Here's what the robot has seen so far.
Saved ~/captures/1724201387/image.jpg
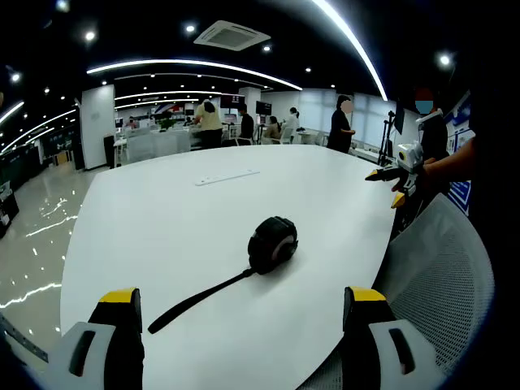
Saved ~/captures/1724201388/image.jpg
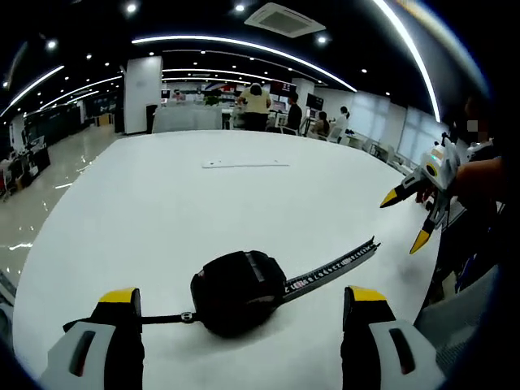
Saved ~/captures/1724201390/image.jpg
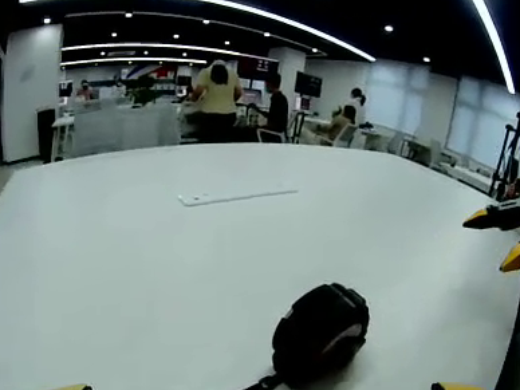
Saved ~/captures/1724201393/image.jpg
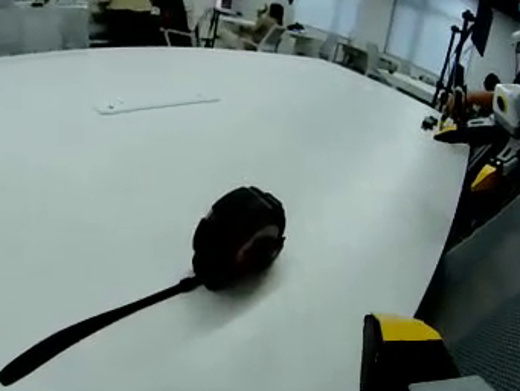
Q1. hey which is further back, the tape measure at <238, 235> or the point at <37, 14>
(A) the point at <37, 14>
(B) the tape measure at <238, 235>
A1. A

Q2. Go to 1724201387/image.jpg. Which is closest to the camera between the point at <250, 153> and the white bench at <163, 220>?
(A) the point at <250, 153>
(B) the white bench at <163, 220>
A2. B

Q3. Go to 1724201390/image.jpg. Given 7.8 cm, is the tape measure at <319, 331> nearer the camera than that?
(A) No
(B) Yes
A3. A

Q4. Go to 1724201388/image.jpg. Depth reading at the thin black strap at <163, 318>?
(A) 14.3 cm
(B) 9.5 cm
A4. A

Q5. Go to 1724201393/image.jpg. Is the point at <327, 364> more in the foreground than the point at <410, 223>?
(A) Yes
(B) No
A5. A

